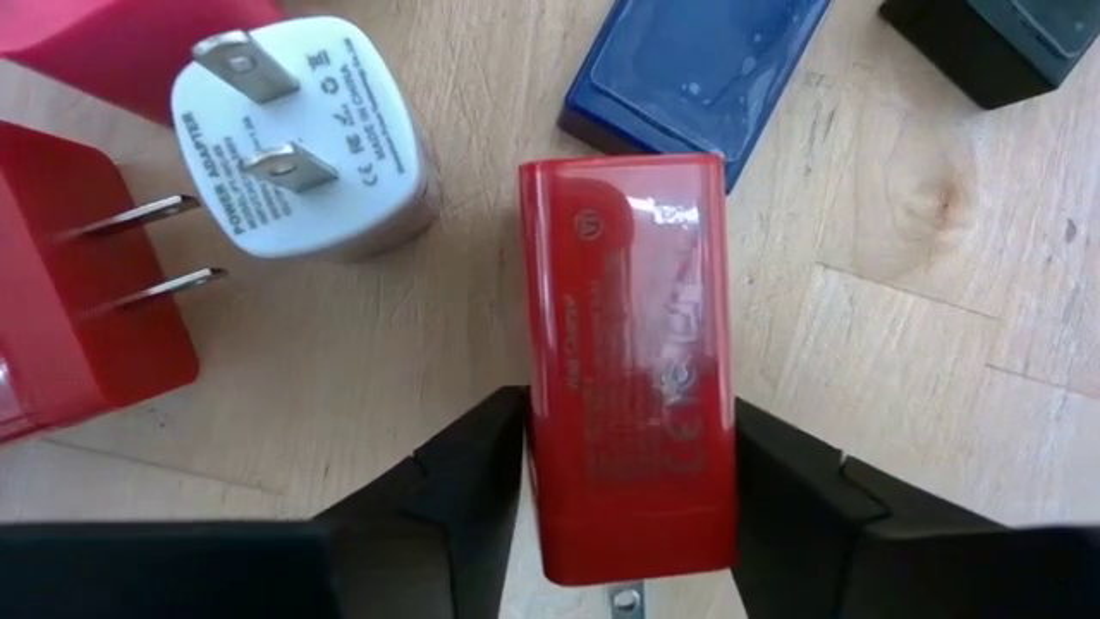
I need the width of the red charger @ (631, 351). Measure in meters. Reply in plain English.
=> A gripper closing on the red charger @ (631, 351) needs an opening of about 0.027 m.
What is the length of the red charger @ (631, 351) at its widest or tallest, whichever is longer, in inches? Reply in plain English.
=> In real life, the red charger @ (631, 351) is about 2.3 in long.
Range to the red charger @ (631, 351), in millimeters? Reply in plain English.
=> Along the camera's viewing axis, the red charger @ (631, 351) is 76 mm out.
